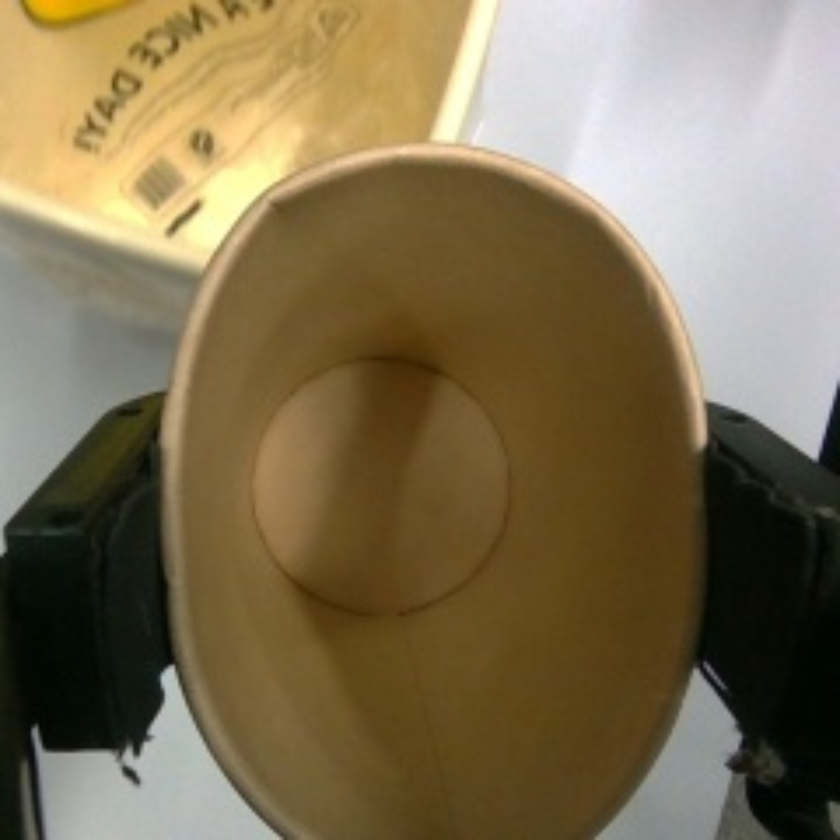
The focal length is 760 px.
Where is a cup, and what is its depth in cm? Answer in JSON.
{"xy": [432, 509], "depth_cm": 15.7}
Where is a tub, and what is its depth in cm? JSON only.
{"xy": [131, 106], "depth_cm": 31.4}
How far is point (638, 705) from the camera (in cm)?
8.4
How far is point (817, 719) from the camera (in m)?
0.069
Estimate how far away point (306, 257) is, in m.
0.091
